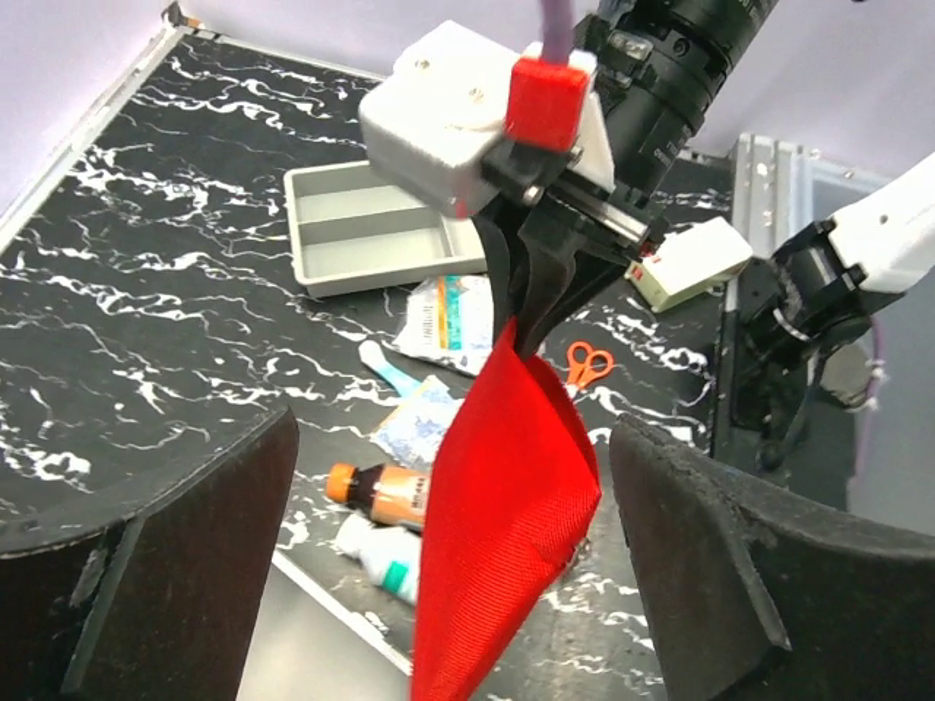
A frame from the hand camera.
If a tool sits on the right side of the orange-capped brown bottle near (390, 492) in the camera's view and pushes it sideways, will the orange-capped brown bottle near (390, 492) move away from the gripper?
Yes.
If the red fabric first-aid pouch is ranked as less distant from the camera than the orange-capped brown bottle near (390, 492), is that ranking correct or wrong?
Correct.
